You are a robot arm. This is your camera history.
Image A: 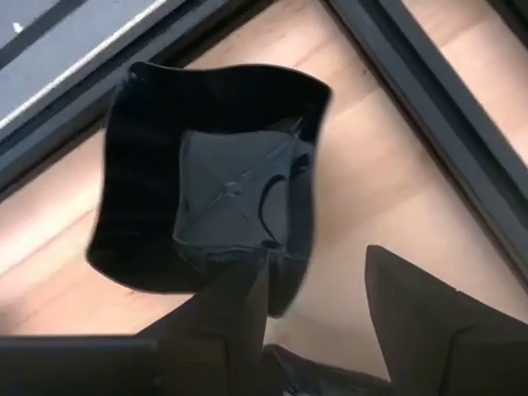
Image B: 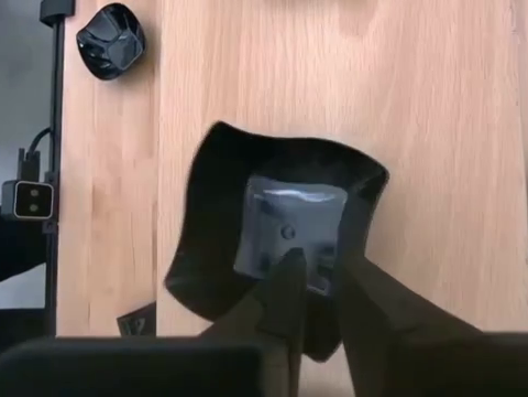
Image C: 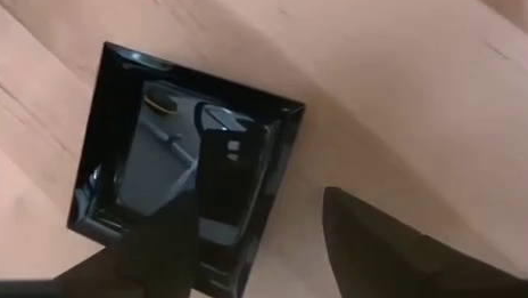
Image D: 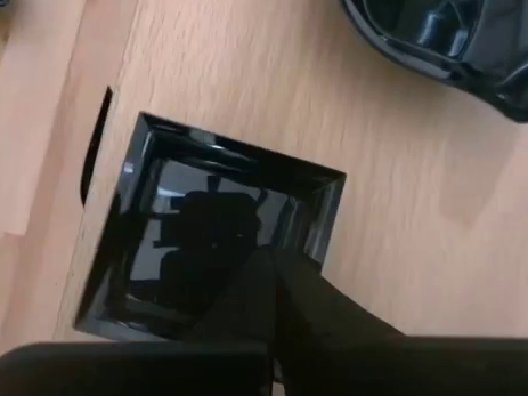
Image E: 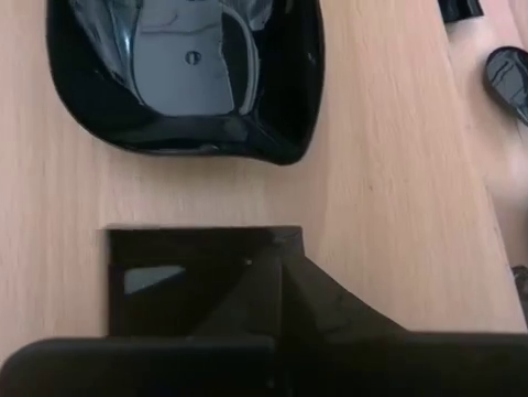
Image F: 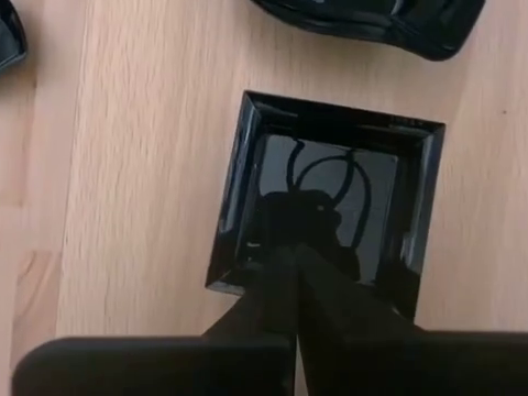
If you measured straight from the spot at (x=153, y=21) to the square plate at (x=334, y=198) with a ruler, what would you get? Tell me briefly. It's about 9.1 centimeters.
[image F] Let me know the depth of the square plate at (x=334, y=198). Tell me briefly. It's about 12.2 centimeters away.
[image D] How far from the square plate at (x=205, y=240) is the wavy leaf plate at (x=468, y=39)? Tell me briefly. About 9.8 centimeters apart.
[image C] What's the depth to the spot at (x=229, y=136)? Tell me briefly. Roughly 10.7 centimeters.
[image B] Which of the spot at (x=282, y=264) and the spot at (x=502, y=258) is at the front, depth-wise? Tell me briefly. Pretty sure it's the spot at (x=282, y=264).
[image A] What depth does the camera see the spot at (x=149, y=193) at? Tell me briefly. The spot at (x=149, y=193) sits about 15.9 centimeters away.
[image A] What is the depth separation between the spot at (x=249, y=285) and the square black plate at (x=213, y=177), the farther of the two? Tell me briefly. About 8.9 centimeters.
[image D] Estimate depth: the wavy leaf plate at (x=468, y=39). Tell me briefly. Roughly 10.8 centimeters from the viewpoint.
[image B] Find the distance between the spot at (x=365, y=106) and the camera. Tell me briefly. Looks like 17.4 centimeters.
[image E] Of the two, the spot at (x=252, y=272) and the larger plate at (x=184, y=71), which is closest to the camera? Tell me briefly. The spot at (x=252, y=272) is nearer.
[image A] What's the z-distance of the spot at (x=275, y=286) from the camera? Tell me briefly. It's 13.3 centimeters away.
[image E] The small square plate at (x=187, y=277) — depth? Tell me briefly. Roughly 11.5 centimeters.
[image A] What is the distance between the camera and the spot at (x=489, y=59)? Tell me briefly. The depth is 13.7 centimeters.
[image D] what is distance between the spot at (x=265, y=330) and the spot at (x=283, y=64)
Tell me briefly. Around 9.2 centimeters.
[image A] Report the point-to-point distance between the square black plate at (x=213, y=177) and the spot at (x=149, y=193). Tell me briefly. It comes to 2.9 centimeters.
